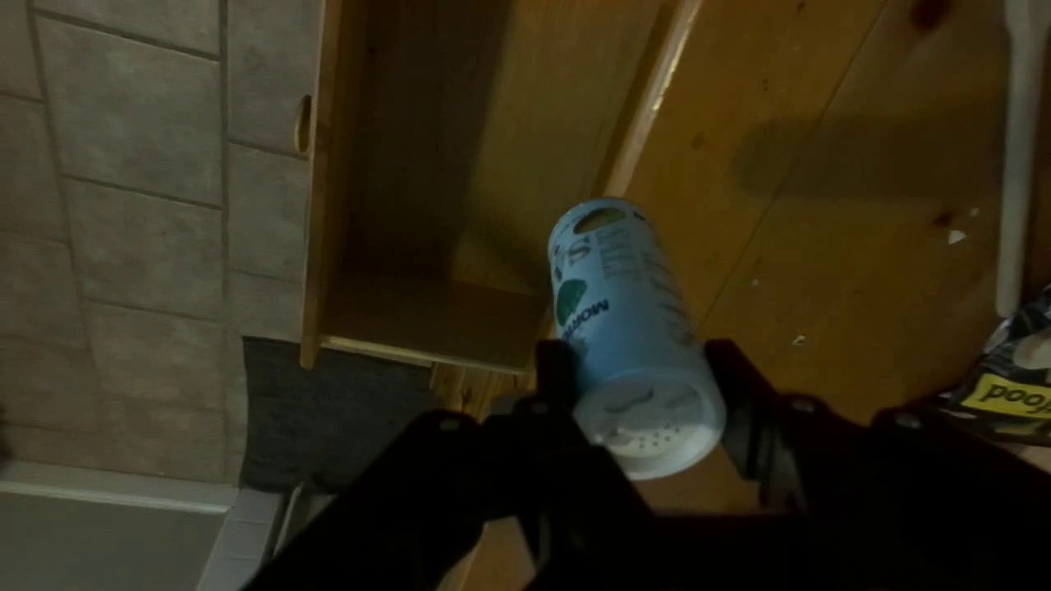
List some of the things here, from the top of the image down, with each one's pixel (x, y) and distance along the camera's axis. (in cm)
open wooden drawer: [449, 139]; 55.6 cm
food packet: [1006, 397]; 40.9 cm
dark grey mat: [322, 426]; 167.6 cm

